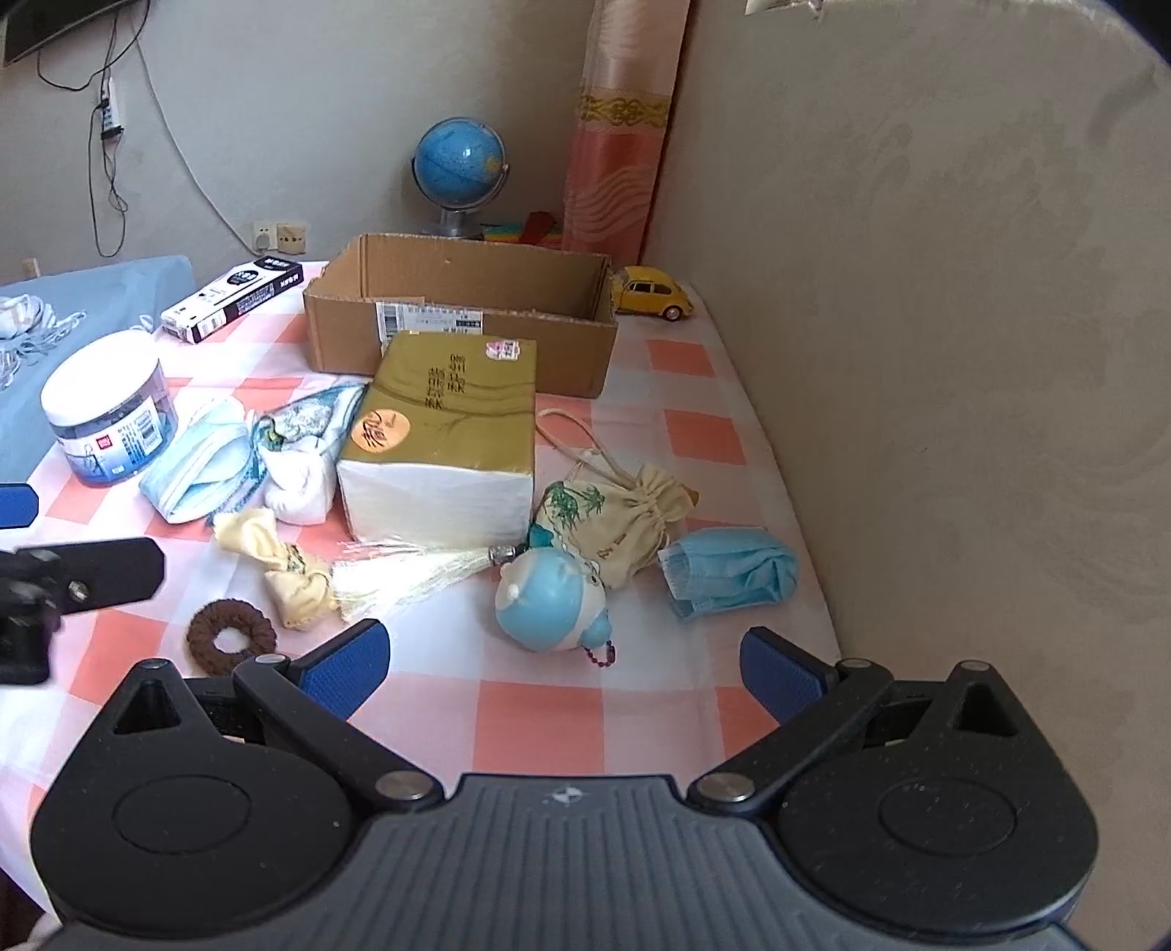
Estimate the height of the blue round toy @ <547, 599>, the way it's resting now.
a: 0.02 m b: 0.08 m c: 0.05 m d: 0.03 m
c
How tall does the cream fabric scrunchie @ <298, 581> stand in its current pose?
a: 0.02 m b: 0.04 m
b
